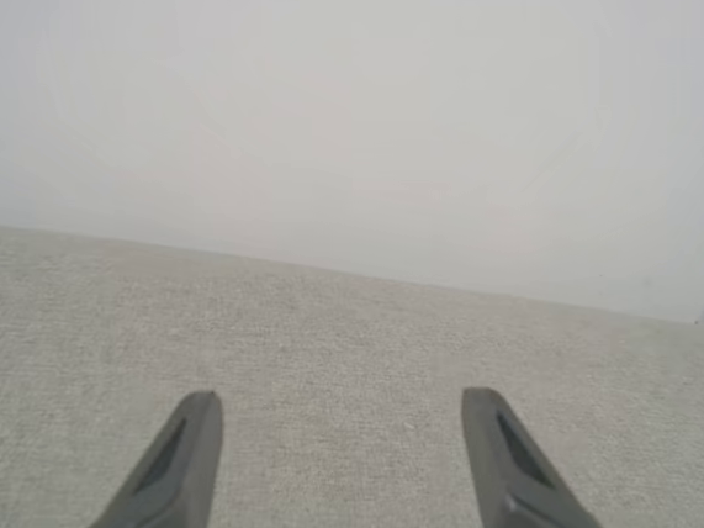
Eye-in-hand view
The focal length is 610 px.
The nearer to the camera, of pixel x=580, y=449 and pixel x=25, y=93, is pixel x=580, y=449.
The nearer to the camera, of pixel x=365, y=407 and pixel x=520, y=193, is pixel x=365, y=407.
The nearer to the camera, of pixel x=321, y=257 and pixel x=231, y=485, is pixel x=231, y=485.
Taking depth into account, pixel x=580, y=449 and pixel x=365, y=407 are 0.094 metres apart.
